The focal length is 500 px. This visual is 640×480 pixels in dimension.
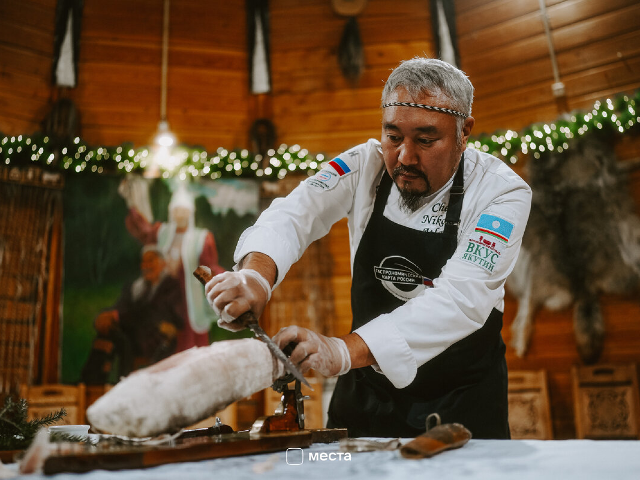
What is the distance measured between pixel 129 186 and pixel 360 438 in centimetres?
422

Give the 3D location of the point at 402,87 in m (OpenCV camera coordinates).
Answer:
(0.27, -0.50, 1.65)

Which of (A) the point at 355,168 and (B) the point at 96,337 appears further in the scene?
(B) the point at 96,337

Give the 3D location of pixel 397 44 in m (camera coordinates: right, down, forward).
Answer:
(0.84, -2.12, 5.44)

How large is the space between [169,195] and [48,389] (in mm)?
2008

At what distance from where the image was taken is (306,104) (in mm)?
5433

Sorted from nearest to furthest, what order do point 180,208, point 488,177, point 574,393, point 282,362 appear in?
1. point 282,362
2. point 488,177
3. point 574,393
4. point 180,208

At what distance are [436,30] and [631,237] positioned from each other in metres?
2.88

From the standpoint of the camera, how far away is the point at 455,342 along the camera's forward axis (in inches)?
61.5

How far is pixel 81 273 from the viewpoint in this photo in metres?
4.63

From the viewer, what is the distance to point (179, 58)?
540 centimetres

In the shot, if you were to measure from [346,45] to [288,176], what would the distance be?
1578 mm

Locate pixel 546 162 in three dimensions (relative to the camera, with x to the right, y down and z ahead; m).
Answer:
(2.05, -0.70, 4.56)

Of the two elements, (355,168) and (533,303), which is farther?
(533,303)

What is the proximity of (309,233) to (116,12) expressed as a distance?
15.5 feet

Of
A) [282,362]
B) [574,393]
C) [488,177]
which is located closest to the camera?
[282,362]

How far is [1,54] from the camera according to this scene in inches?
190

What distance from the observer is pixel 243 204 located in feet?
16.5

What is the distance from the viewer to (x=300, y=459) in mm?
974

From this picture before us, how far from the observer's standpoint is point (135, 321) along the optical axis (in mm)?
4647

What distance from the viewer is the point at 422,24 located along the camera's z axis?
5464 millimetres

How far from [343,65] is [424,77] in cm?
399
